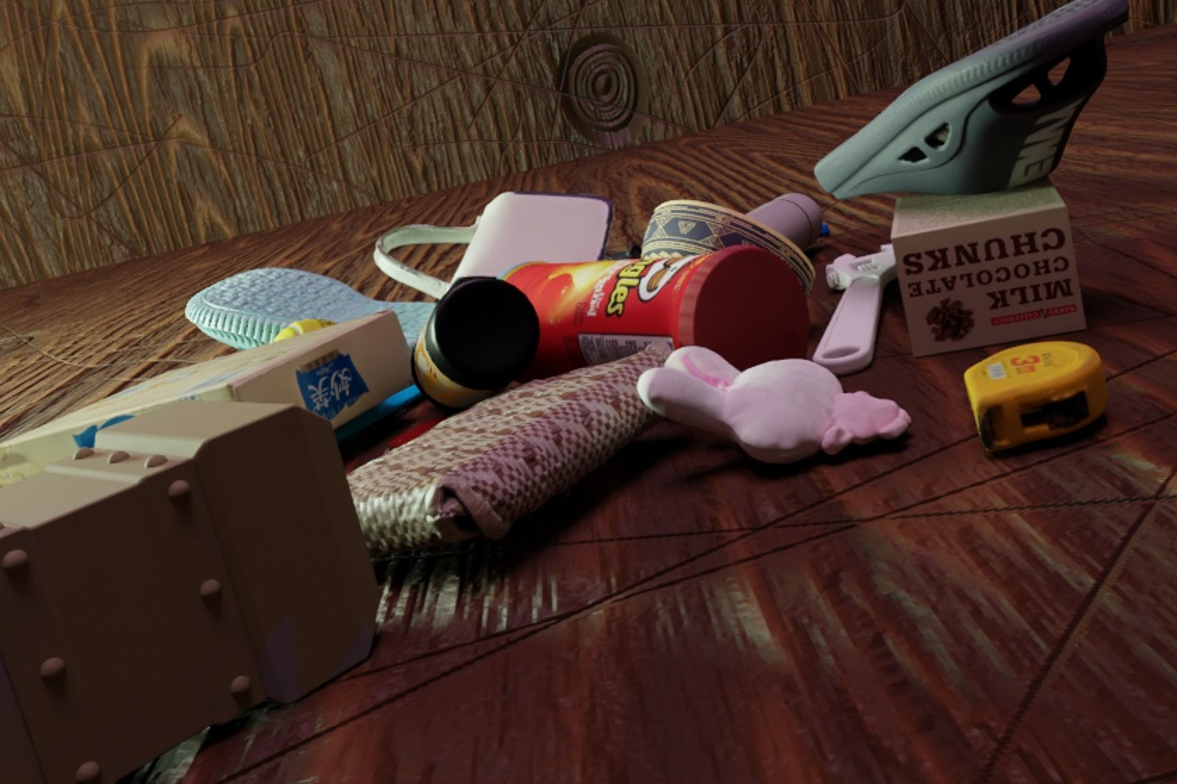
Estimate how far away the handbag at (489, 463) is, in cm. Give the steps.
Edge pixels: (353, 502), (667, 354)
True size across the line of sight ≈ 16.6 cm
Apparent size = √((667 - 353)² + (502 - 354)²) = 347 px
Focal length ≈ 1290 px
Depth = focal length × true size / apparent size = 1290 × 16.6 / 347 = 61.7 cm
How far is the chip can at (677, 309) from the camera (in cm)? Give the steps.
Edge pixels: (538, 321), (809, 300)
True size across the line of sight ≈ 16.0 cm
Apparent size = √((809 - 538)² + (321 - 300)²) = 272 px
Depth = focal length × true size / apparent size = 1290 × 16.0 / 272 = 75.9 cm
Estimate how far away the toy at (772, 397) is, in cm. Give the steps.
Edge pixels: (635, 389), (910, 423)
True size across the line of sight ≈ 13.0 cm
Apparent size = √((910 - 635)² + (423 - 389)²) = 277 px
Depth = focal length × true size / apparent size = 1290 × 13.0 / 277 = 60.5 cm
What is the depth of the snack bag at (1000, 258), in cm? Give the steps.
Edge pixels: (898, 279), (1075, 251)
True size across the line of sight ≈ 11.2 cm
Apparent size = √((1075 - 898)² + (279 - 251)²) = 179 px
Depth = focal length × true size / apparent size = 1290 × 11.2 / 179 = 80.7 cm
